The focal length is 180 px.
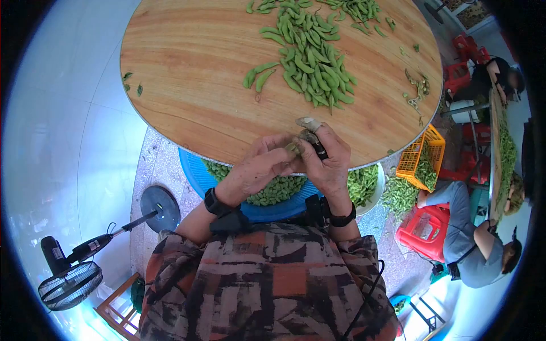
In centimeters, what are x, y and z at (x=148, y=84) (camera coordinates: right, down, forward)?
(-29.8, -19.3, 31.8)

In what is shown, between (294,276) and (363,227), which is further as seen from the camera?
(363,227)

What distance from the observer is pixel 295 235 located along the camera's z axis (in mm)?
308

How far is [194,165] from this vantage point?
39.6cm

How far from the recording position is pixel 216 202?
0.919ft

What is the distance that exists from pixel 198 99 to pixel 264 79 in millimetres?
140

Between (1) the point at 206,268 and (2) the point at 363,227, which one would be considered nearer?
(1) the point at 206,268

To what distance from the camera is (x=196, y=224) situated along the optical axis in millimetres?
298

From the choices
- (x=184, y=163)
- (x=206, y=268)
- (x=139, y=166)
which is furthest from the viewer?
(x=139, y=166)

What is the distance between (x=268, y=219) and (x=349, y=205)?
0.18 metres

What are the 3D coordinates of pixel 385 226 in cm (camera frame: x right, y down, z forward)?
(90.1, 49.7, 108.4)

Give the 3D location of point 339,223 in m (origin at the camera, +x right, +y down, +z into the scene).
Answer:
(0.131, 0.114, 0.297)

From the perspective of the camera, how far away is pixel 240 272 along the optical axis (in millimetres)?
225

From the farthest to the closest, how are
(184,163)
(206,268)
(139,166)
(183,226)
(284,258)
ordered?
(139,166)
(184,163)
(183,226)
(284,258)
(206,268)

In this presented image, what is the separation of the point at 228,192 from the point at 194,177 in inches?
5.94

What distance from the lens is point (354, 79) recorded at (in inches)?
11.99

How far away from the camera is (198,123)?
0.32 metres

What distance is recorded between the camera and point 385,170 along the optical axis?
41.61 inches

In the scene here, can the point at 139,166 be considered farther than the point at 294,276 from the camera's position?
Yes

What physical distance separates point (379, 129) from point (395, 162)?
1.02m

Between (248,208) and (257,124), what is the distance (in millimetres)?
213

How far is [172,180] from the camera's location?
1.08 metres

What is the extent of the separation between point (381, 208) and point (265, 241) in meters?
1.16
